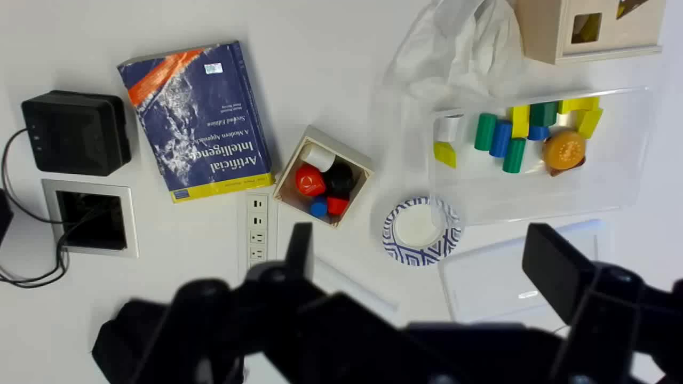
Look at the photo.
> So is the book at 213,106 further from the camera than 30 cm, would you say? True or false?
True
> Need depth of the little wooden box at 341,150 from the camera. Give it in cm.
69.0
> For this image, is the camera closer to the surface at 574,283 or not, when compared with the surface at 205,85? True or false?
True
> depth from camera for the surface at 667,200
Give it in cm.
76.5
> What is the depth value of the surface at 83,278, in cm?
83.7
> What depth does the camera see the surface at 657,224 at, in cm?
79.0
